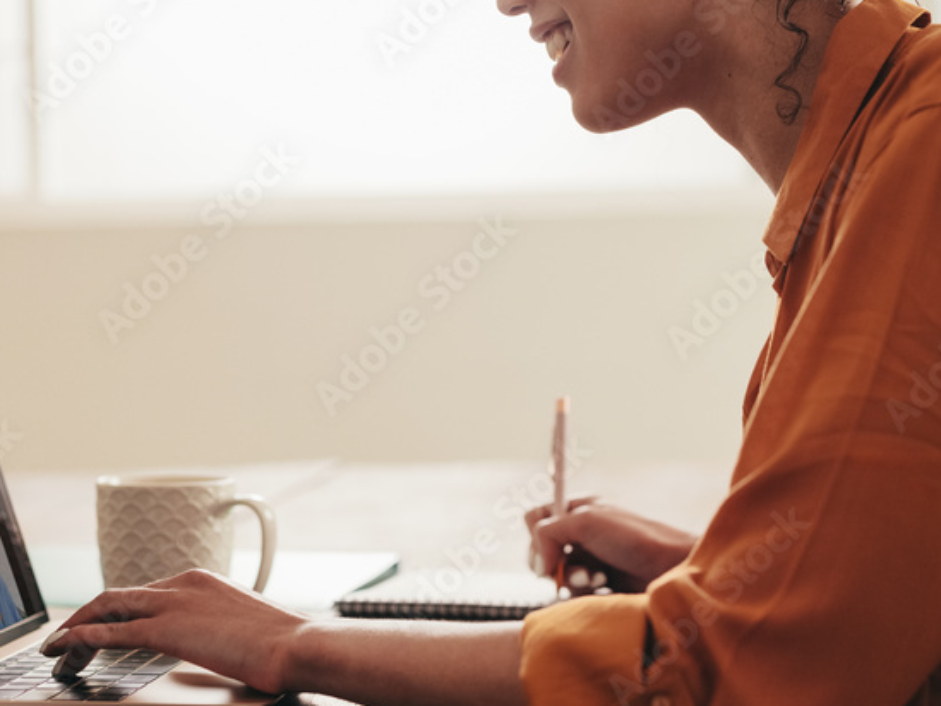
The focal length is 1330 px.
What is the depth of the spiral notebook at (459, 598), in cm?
110.2
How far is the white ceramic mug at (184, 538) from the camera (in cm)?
106.0
